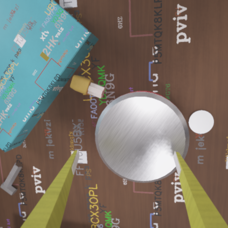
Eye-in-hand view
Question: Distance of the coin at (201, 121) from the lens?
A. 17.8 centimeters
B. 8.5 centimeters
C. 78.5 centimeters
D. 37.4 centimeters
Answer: A

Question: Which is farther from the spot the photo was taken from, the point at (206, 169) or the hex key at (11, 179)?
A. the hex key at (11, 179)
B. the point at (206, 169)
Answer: A

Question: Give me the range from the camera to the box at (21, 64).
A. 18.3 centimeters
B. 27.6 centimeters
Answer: A

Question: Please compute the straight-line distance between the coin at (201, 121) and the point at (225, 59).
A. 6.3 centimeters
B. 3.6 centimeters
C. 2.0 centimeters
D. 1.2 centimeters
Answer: A

